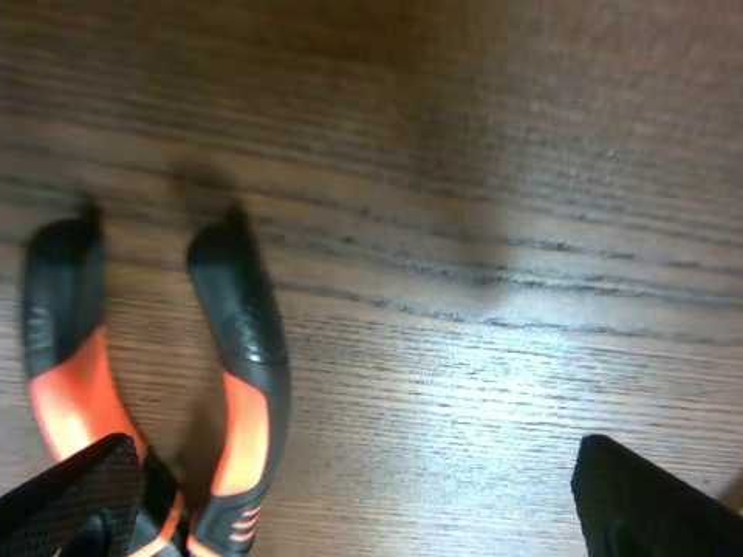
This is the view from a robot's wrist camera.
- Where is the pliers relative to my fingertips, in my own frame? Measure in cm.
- Left 5.8 cm, up 0.3 cm, forward 1.1 cm.
